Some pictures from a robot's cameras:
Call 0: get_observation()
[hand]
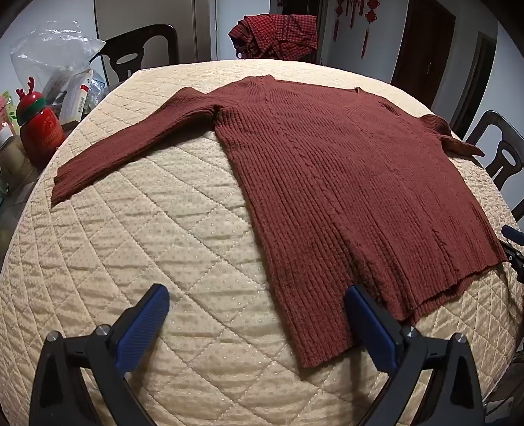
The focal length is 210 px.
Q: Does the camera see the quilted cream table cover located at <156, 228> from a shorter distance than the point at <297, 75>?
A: Yes.
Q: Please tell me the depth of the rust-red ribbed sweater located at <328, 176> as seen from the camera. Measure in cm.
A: 16.6 cm.
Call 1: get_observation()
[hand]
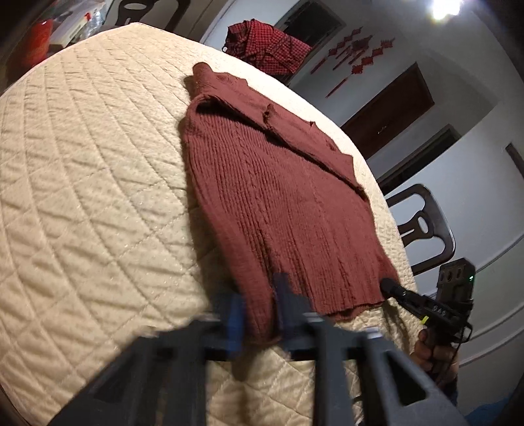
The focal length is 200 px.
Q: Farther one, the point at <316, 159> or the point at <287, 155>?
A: The point at <316, 159>.
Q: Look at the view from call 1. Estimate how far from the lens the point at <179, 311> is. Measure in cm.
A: 9.9 cm.
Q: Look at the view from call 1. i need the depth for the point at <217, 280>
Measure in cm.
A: 12.3 cm.
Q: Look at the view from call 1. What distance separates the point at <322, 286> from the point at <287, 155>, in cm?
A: 16.9 cm.
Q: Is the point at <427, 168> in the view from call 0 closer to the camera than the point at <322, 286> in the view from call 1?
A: No.
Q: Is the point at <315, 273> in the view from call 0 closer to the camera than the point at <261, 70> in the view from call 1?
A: Yes.
